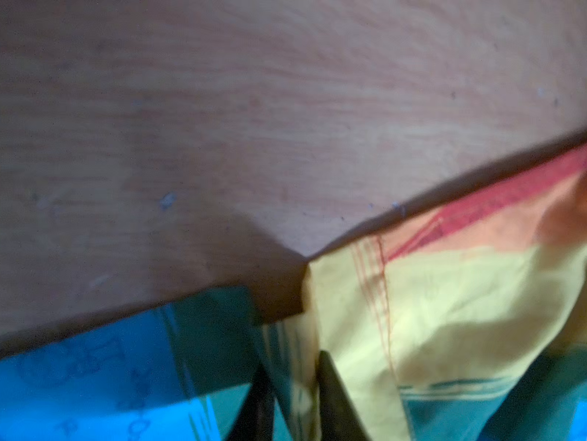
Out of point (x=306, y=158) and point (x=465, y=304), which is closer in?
point (x=306, y=158)
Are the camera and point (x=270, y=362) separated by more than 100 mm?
no
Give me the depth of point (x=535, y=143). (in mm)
118
